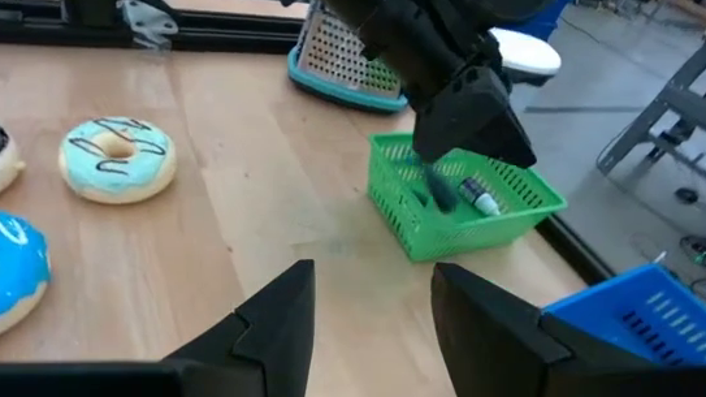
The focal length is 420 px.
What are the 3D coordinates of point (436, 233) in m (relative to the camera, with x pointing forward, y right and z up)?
(0.320, 0.062, -0.026)

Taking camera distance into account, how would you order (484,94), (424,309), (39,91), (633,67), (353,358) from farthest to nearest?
(633,67) > (39,91) > (424,309) > (353,358) > (484,94)

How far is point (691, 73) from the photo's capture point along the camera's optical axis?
2.15 metres

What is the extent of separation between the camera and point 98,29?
0.43 meters

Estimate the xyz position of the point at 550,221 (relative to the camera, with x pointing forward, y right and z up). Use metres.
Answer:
(0.418, 0.192, -0.023)

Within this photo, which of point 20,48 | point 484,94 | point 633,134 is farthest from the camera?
point 633,134

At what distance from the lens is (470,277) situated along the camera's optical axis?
9.4 centimetres

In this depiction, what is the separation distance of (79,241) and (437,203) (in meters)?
0.29

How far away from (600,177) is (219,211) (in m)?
2.54

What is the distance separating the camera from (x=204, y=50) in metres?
0.50

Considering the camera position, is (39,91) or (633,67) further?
(633,67)

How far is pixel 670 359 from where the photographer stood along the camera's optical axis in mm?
330

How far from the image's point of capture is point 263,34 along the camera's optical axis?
542 millimetres

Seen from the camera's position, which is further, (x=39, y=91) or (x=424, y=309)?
(x=39, y=91)

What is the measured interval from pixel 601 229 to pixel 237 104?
204.8cm

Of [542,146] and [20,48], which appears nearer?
[20,48]

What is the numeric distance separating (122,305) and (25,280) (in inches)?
2.09

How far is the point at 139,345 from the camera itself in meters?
0.23

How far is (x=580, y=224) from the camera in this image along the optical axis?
199.1 centimetres

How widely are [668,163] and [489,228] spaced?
3118mm

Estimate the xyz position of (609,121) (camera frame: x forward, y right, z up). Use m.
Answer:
(3.033, 1.796, 0.539)

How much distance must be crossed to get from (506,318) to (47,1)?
0.56 meters

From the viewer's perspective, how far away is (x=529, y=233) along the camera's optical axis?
1.386 feet
